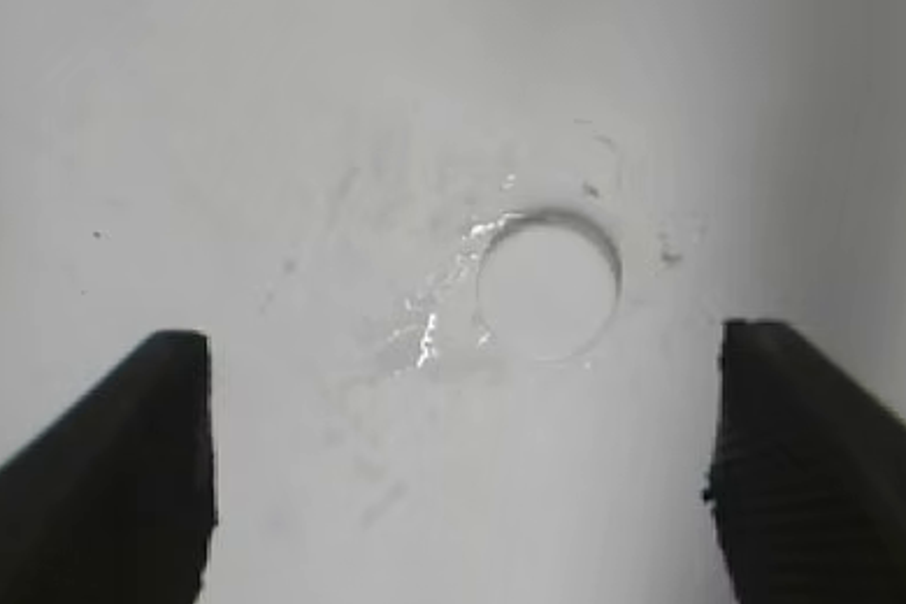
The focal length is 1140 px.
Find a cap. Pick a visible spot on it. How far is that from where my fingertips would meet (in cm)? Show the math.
Where the fingertips would meet: at (466, 409), depth ≈ 12.1 cm
Cap: at (551, 286), depth ≈ 31.8 cm
Ahead = object depth − fingertip depth = 31.8 − 12.1 = 19.7 cm
Right of the fingertips ≈ 2.2 cm
Down from the fingertips ≈ 0.7 cm
Straight-line distance = √(ahead² + right² + down²) = √(19.7² + 2.2² + 0.7²) = 19.8 cm
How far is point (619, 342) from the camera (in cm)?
32.1
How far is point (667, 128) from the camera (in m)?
0.31
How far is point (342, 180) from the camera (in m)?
0.33
